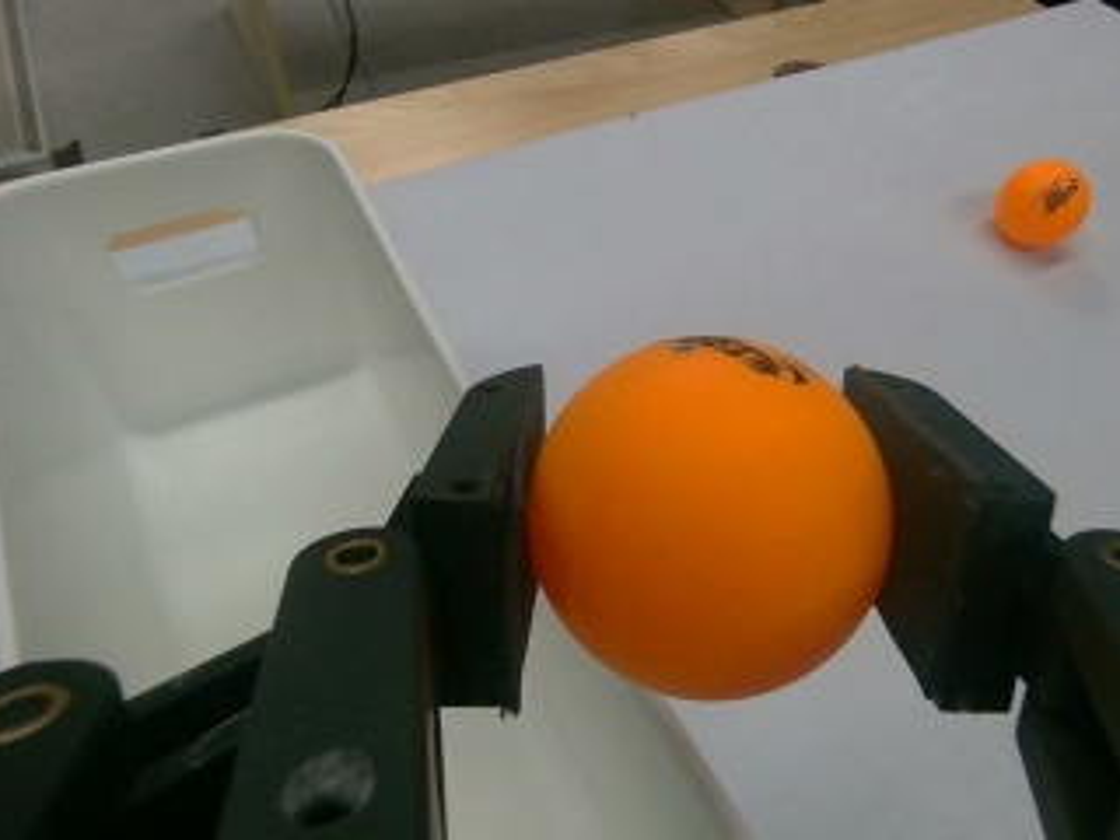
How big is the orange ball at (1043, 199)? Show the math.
True size ≈ 3.8 cm
Edges: (1043, 162), (1043, 246)
Size in pixels = 246 − 162 = 84 px
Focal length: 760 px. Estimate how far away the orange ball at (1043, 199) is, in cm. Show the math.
Distance = focal length × true size ÷ size in pixels = 760 × 3.8 ÷ 84 = 34.4 cm
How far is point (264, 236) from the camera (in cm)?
24.4
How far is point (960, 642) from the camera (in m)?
0.077
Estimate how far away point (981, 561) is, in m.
0.074
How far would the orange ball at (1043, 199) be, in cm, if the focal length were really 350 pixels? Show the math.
Distance = focal length × true size ÷ size in pixels = 350 × 3.8 ÷ 84 = 15.8 cm
